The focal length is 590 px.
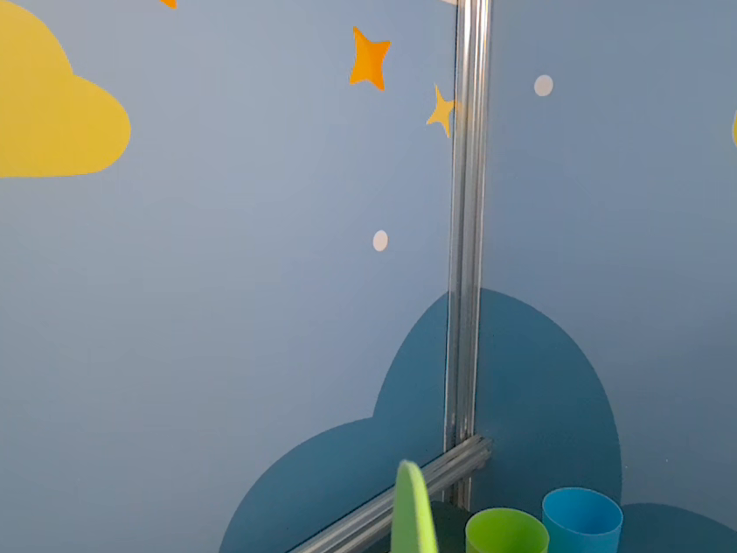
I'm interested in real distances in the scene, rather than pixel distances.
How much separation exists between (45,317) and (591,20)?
0.631 meters

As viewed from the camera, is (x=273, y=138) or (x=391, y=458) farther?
(x=391, y=458)

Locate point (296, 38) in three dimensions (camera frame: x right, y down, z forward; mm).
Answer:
(-66, -216, 609)

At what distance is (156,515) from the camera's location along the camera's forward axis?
22.73 inches

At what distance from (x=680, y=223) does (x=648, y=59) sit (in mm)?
177

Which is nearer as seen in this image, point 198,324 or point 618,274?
point 198,324

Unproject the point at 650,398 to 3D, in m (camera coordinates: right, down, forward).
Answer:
(0.357, 0.146, 0.697)

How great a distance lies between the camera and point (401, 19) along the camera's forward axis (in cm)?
70.5

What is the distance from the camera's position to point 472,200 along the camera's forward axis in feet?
2.700

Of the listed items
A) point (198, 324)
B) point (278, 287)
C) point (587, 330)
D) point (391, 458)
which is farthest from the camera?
point (391, 458)

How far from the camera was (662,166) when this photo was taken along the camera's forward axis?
652mm

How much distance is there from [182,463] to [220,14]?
0.387 metres

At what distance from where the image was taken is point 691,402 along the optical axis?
2.177 ft

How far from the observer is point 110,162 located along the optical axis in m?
0.503

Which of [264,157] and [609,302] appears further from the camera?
[609,302]

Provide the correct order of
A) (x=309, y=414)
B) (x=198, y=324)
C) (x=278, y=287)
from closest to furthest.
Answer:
(x=198, y=324) → (x=278, y=287) → (x=309, y=414)

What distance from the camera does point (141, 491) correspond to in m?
0.563

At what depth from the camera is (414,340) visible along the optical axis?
82.1 centimetres

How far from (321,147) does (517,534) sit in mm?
431

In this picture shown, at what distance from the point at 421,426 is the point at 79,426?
48.3cm

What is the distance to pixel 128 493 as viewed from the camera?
555 mm

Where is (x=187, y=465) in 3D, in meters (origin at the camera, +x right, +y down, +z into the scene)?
(-0.173, 0.175, 0.593)

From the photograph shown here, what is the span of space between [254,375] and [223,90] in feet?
0.866
